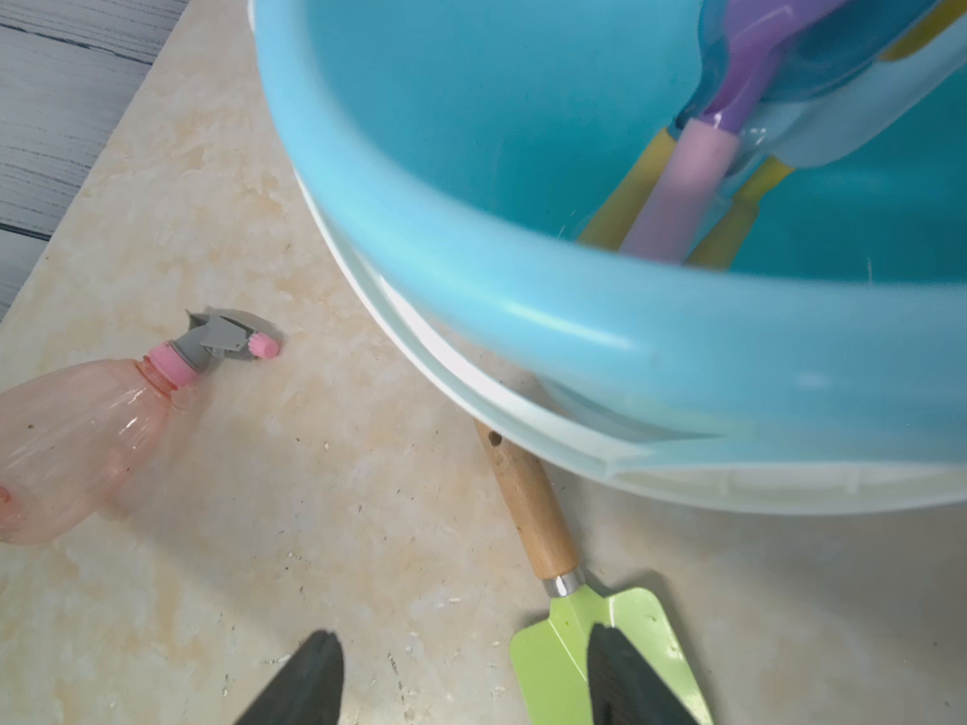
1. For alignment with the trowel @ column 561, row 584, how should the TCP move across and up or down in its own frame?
1.6 inches right, 2.7 inches down
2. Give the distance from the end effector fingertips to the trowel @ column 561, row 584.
4.3 inches
